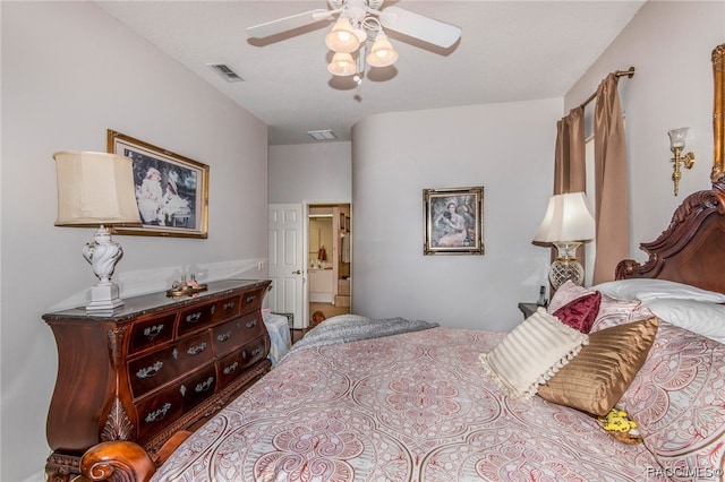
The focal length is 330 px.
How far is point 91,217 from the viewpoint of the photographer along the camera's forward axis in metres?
1.73

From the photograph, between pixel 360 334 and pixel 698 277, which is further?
pixel 360 334

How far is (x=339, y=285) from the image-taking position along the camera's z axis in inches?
327

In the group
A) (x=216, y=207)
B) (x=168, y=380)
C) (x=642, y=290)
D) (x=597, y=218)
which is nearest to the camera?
(x=642, y=290)

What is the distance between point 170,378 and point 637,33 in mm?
3831

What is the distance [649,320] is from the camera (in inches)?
46.1

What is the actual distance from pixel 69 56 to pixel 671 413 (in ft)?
10.8

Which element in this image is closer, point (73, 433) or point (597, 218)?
point (73, 433)

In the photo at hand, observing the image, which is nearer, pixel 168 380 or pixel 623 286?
pixel 623 286

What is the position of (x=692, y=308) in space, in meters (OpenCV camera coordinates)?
(1.23, 0.25, 1.23)

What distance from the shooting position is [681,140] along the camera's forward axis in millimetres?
1717

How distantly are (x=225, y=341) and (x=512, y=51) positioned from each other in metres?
3.32

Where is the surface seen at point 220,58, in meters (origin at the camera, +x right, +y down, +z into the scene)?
(-1.20, -1.54, 2.80)

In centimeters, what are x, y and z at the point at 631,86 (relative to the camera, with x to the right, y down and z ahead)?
(186, -107, 230)

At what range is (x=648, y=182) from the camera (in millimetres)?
2100

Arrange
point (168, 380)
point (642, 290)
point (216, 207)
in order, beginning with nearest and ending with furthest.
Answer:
point (642, 290) → point (168, 380) → point (216, 207)

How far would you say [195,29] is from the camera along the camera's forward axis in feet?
7.96

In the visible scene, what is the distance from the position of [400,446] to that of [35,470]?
2188mm

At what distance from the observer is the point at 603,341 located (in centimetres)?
124

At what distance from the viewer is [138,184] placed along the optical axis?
2.49 m

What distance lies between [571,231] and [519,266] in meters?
1.35

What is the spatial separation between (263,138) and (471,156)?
2627 millimetres

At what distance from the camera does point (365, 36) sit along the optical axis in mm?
1668
